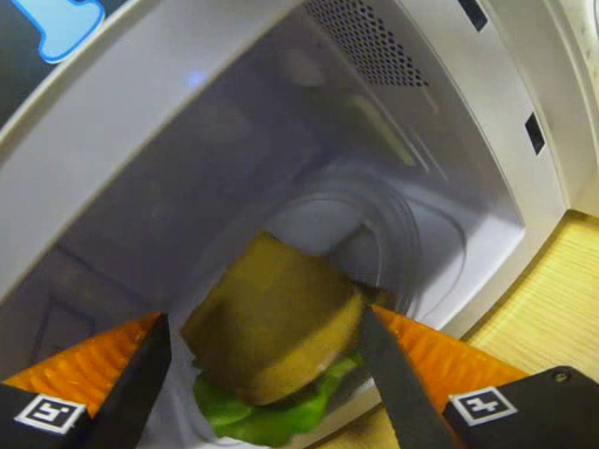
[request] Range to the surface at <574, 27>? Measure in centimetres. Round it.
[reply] 11 cm or so.
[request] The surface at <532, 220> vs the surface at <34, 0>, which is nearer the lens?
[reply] The surface at <532, 220>, by the look of it.
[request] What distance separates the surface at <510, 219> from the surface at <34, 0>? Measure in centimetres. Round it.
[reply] 61 cm
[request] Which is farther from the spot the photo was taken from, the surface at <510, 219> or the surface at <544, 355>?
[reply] I think the surface at <510, 219>.
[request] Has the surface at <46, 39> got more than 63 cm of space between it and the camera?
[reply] no
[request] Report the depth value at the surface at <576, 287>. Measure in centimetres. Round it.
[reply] Looks like 18 cm.
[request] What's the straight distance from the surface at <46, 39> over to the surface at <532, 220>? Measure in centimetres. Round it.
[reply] I'd say 58 cm.
